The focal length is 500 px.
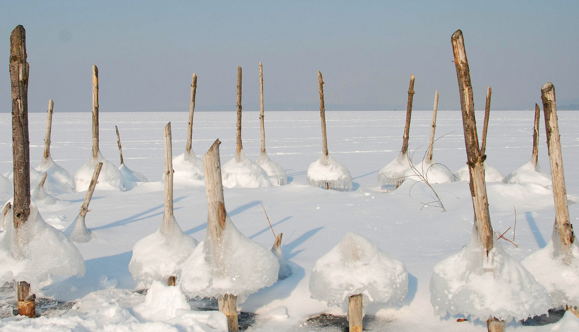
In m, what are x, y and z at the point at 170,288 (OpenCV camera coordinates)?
(-1.02, 1.05, 4.24)

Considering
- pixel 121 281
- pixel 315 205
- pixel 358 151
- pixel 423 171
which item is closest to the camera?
pixel 121 281

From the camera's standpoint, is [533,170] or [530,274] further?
[533,170]

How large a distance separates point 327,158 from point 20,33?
24.4ft

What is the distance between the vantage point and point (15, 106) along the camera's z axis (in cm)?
419

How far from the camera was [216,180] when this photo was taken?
4048 mm

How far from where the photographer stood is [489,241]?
3651mm

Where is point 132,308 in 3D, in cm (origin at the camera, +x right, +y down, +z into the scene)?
(-136, 124, 427)

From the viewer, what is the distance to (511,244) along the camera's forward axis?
233 inches

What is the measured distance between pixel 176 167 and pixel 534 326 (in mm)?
8360

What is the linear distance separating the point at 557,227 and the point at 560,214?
105mm

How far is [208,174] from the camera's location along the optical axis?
4044 millimetres

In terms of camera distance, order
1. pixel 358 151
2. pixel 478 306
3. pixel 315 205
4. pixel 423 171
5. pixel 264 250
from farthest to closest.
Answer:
1. pixel 358 151
2. pixel 423 171
3. pixel 315 205
4. pixel 264 250
5. pixel 478 306

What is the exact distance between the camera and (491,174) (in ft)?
35.7

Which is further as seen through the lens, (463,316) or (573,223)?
(573,223)

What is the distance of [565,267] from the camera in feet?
12.7

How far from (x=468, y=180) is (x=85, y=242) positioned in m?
7.56

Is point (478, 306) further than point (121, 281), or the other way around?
point (121, 281)

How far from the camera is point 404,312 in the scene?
436cm

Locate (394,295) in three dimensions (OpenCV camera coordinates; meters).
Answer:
(0.80, 1.00, 3.91)

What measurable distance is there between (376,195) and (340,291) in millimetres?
5380

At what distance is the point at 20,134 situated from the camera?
4.15 m

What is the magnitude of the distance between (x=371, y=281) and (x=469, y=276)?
69 centimetres
